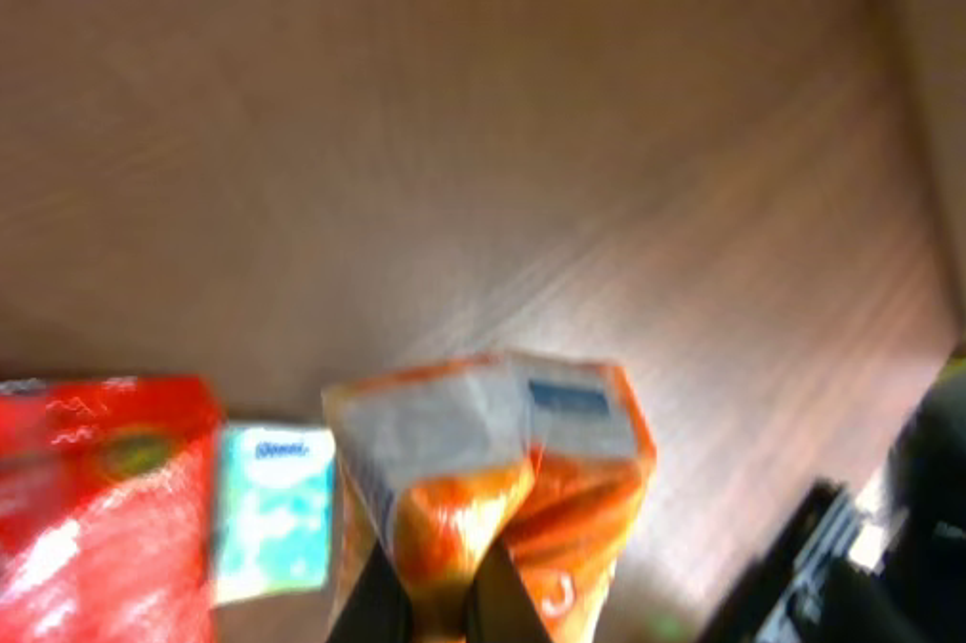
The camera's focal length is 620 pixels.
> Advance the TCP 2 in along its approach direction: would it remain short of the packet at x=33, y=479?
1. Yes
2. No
1
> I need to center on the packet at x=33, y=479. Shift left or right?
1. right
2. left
2
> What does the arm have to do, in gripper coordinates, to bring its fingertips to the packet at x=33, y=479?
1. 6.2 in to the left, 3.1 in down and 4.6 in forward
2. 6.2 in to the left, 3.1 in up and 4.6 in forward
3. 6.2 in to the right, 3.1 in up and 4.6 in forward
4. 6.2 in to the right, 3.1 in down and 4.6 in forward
1
